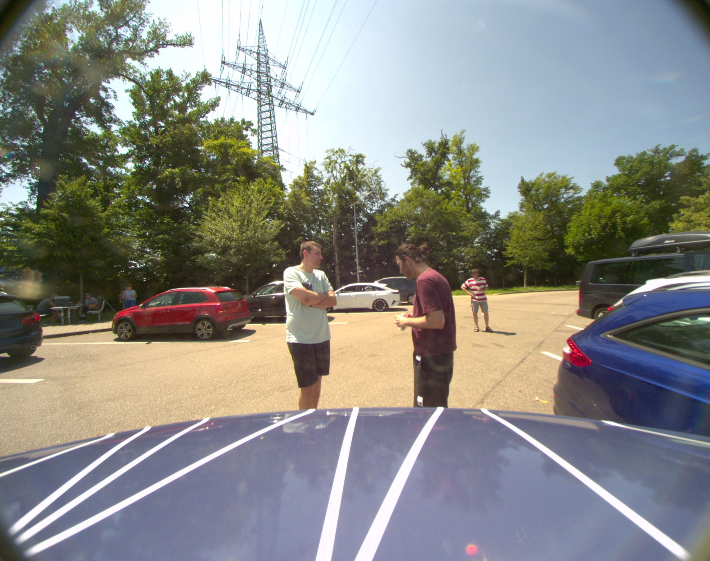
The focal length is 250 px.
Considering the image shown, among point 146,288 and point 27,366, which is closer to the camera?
point 27,366

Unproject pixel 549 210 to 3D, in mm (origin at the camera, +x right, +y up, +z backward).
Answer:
(28974, 10941, -37360)

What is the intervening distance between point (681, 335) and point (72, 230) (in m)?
18.0

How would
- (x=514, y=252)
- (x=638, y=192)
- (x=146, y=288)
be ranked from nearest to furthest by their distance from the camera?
(x=146, y=288) → (x=514, y=252) → (x=638, y=192)

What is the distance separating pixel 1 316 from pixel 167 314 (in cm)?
297

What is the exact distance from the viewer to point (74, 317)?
36.9 feet

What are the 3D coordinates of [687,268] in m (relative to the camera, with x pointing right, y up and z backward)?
(5.86, 0.26, -4.40)

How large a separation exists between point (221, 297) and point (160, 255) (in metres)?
19.3

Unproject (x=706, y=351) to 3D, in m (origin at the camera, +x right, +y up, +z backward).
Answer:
(1.68, -0.33, -1.20)

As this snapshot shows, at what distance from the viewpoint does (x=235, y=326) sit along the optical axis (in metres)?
7.28

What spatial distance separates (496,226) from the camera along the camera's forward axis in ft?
118

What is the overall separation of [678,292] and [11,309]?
11.8 meters

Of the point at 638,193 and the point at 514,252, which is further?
the point at 638,193

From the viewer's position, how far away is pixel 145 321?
6999 mm

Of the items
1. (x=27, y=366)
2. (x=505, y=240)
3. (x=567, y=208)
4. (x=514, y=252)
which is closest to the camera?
(x=27, y=366)

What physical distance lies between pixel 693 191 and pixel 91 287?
3335 inches

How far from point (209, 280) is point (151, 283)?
3.90m

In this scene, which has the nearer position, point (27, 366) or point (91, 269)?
point (27, 366)

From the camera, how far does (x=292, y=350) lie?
222 cm

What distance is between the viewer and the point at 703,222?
13.5m

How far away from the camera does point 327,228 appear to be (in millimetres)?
29908

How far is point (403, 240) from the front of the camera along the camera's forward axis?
2733 cm

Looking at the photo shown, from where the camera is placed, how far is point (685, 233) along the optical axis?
1436cm
